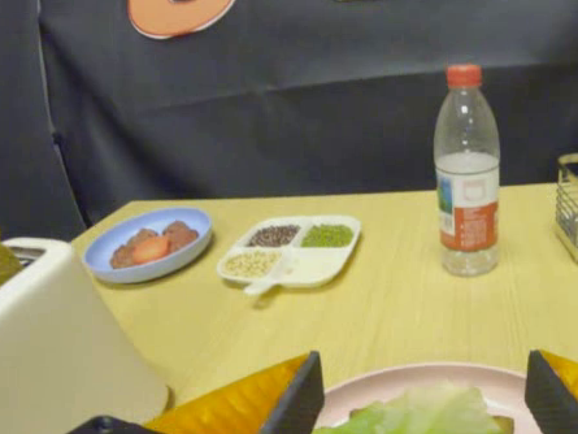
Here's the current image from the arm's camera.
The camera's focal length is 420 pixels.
Of the point at <105, 190> and the point at <459, 112>, the one nearer the lens is the point at <459, 112>.
The range from the camera to the point at <385, 147> is 0.751 metres.
The camera sees the point at <238, 189> at a depth of 0.883 metres.
Of the point at <137, 3> and the point at <494, 364>, the camera is farther from the point at <137, 3>.
